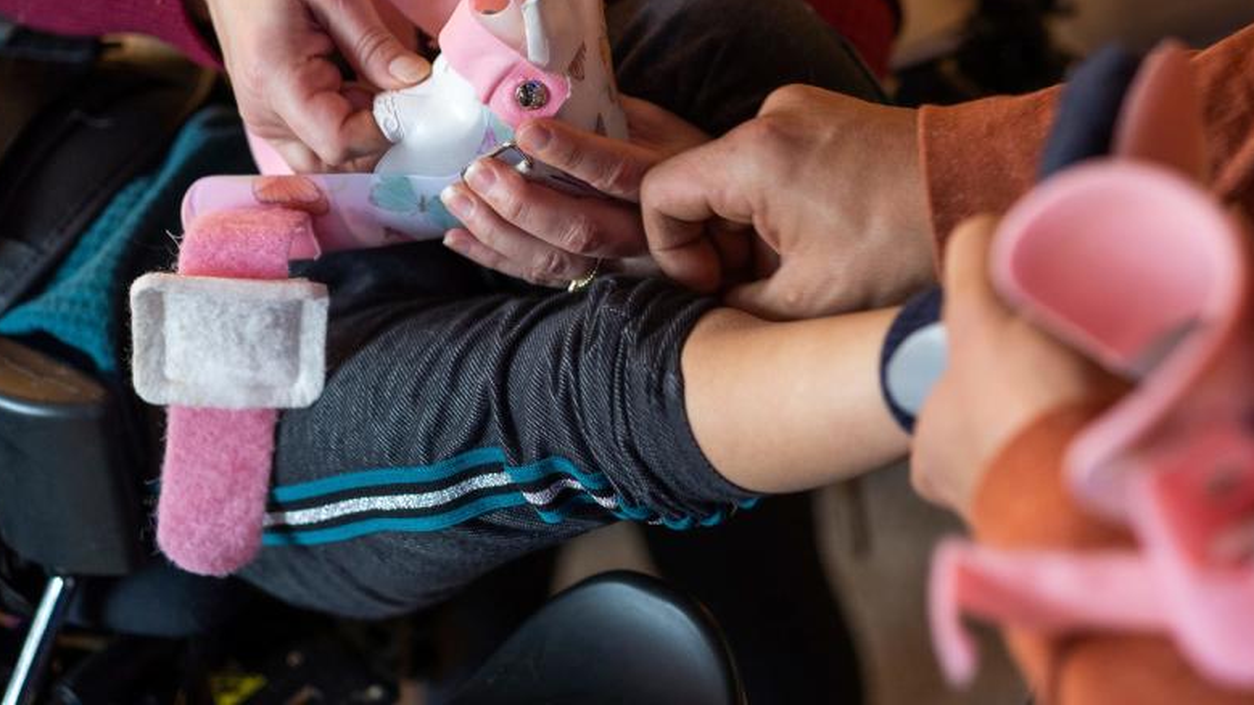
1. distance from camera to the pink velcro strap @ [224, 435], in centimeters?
Around 77.8 cm.
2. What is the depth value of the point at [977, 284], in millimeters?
Around 611 mm.
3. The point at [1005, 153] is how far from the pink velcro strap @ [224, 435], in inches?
Around 11.6 in.
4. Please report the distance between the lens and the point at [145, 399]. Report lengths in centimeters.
Around 77.4 cm.
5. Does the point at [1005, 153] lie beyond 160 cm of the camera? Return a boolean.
False
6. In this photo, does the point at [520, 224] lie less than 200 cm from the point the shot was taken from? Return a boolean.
True
